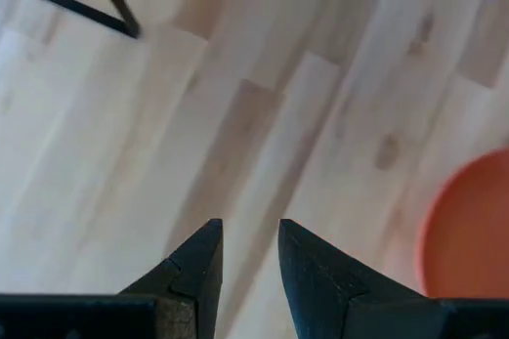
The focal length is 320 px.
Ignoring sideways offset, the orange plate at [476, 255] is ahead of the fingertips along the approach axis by 14.9 centimeters.
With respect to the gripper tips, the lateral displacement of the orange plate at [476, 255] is 21.8 centimeters to the right.
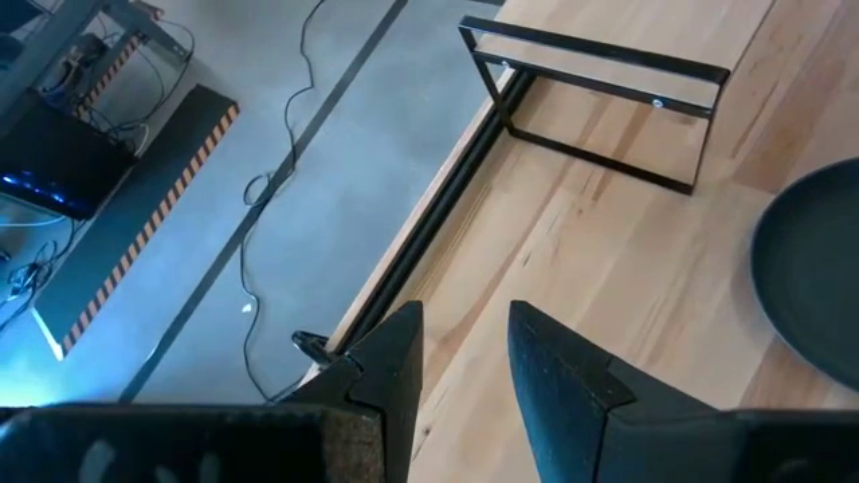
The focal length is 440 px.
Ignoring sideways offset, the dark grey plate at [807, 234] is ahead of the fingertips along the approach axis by 24.3 centimeters.
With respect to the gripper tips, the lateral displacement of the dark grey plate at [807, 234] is 30.0 centimeters to the right.
